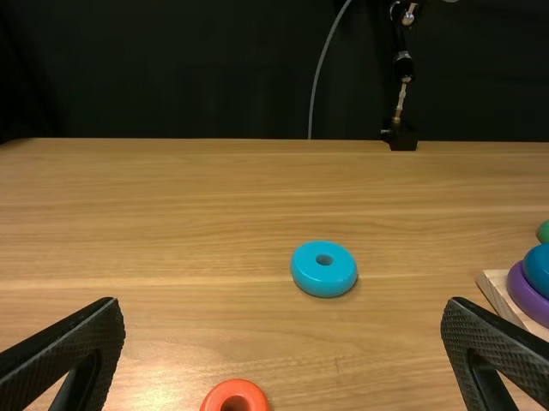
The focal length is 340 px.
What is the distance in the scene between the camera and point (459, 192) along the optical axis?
471 mm

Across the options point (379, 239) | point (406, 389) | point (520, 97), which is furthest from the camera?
point (520, 97)

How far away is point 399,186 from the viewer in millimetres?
480

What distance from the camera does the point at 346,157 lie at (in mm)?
559

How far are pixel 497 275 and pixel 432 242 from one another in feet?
0.26

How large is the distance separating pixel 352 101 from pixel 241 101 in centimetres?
21.5

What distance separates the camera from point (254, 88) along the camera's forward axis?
0.63m

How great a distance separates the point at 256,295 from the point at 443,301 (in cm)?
16.8

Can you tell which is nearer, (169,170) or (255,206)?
(255,206)

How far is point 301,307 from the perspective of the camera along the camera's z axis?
0.29 metres

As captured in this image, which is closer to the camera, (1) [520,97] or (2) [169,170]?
(2) [169,170]

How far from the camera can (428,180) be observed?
49.8 cm

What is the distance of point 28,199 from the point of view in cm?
41.5

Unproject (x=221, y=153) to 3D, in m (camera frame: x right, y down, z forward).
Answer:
(-0.092, -0.083, 0.554)

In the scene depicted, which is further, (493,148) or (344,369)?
(493,148)

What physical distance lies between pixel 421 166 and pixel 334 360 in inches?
15.39

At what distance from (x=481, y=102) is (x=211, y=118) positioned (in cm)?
56.2

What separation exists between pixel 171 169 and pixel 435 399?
42.3cm

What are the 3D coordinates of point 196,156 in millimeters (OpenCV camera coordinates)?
(-129, -77, 540)

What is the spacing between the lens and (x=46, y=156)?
1.713 ft

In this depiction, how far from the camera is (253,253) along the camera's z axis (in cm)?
34.4

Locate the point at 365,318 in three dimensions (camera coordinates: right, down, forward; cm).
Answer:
(7.4, 9.6, 28.1)

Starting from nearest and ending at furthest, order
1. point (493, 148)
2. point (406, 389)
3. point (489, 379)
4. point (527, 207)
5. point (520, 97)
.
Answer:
point (489, 379)
point (406, 389)
point (527, 207)
point (493, 148)
point (520, 97)
